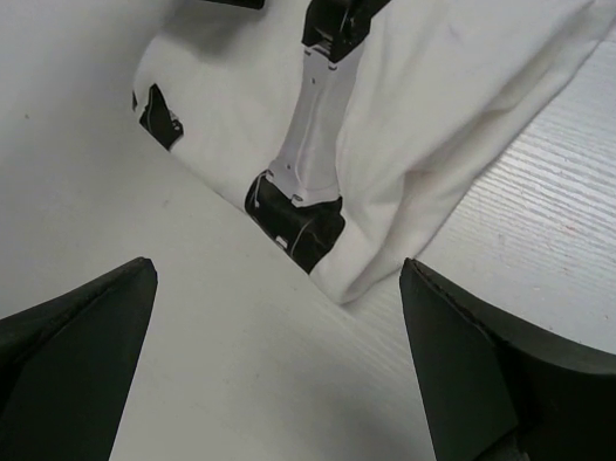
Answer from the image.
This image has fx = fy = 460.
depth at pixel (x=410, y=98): 9.7 in
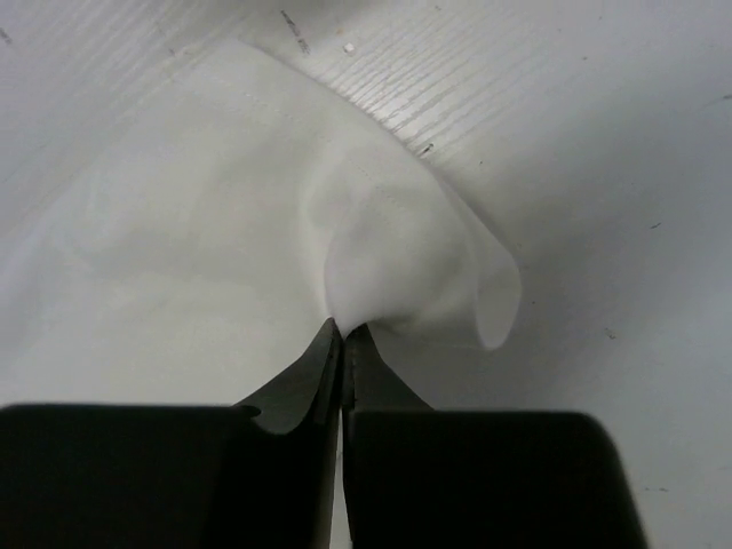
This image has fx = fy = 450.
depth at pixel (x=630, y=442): 5.9 in
